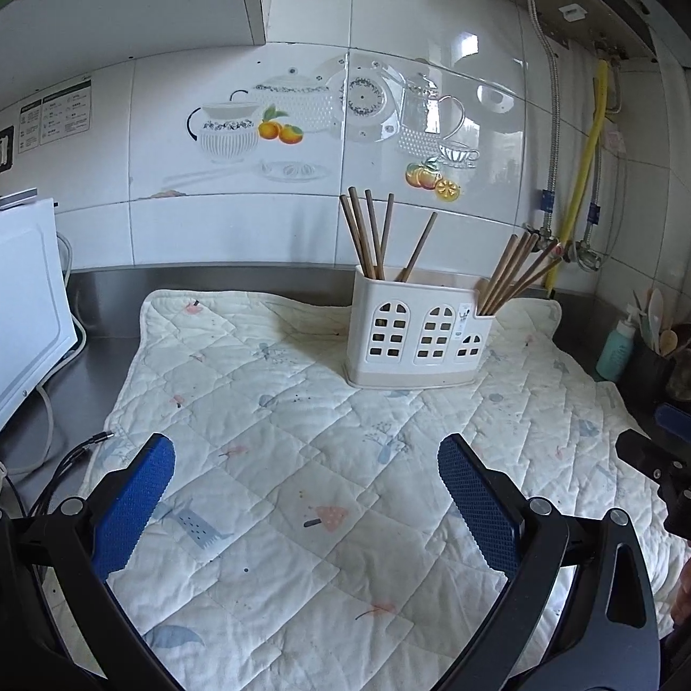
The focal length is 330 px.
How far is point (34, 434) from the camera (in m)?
0.29
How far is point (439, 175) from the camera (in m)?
0.44
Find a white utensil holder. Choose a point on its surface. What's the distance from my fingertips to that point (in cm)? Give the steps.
Where the fingertips would meet: pixel (305, 429), depth ~ 13.1 cm
White utensil holder: pixel (419, 334), depth ~ 38.0 cm
Forward = object depth - fingertip depth = 38.0 - 13.1 = 24.9 cm
Right of the fingertips ~ 13.7 cm
Down from the fingertips ~ -4.6 cm
Straight-line distance = sqrt(forward**2 + right**2 + down**2) = sqrt(24.9**2 + 13.7**2 + (-4.6)**2) = 28.8 cm
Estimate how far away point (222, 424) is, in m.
0.34
